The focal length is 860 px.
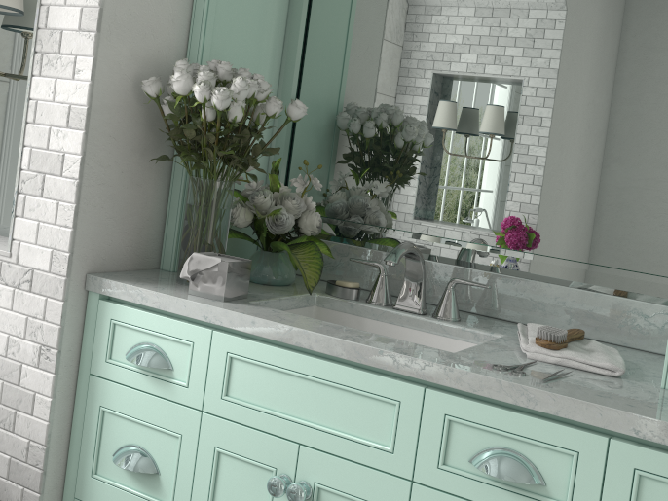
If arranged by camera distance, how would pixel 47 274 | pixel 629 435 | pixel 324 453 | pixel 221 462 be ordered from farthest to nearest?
pixel 47 274 > pixel 221 462 > pixel 324 453 > pixel 629 435

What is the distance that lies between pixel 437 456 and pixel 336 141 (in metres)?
1.26

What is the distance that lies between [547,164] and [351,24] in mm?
821

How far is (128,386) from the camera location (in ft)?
7.82

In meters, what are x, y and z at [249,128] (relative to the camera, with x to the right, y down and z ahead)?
(-0.24, -0.35, 2.47)

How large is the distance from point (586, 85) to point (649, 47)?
7.8 inches

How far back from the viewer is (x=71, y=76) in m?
2.36

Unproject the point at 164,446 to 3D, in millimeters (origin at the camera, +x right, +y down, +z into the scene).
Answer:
(-444, 510, 2320)

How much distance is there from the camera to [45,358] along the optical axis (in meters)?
2.42

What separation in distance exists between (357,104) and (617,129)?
85 centimetres

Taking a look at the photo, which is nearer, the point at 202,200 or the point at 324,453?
the point at 324,453

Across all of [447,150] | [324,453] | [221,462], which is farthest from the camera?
[447,150]

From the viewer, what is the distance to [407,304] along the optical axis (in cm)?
250

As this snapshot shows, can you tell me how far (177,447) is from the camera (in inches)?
90.4

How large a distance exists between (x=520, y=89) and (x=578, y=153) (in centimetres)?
26

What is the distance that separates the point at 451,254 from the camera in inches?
104

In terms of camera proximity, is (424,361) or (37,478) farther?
(37,478)

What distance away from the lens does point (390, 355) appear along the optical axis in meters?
1.95

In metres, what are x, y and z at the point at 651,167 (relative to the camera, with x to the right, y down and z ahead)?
(0.87, -0.23, 2.34)

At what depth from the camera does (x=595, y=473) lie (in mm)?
1733

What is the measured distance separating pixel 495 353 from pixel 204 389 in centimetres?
74

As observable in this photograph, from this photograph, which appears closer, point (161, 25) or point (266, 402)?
point (266, 402)

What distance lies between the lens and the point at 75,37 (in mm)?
2345
